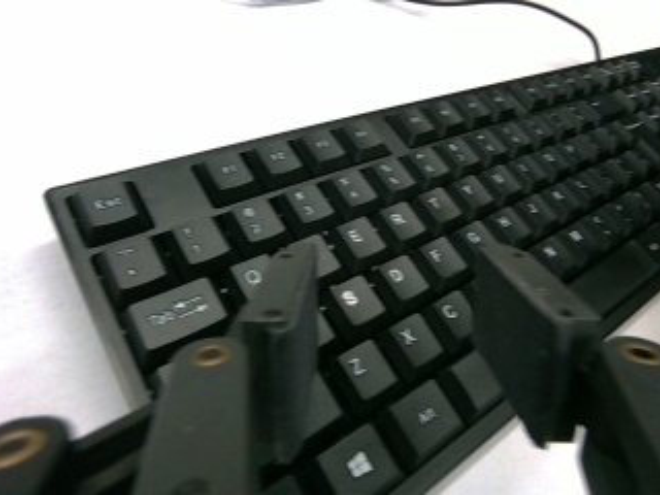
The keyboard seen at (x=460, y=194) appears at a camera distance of one hundred sixty-nine millimetres.
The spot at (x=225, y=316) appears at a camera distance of one hundred twenty-three millimetres.
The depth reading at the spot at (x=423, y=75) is two hundred fifty millimetres.
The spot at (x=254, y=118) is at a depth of one hundred ninety-seven millimetres.
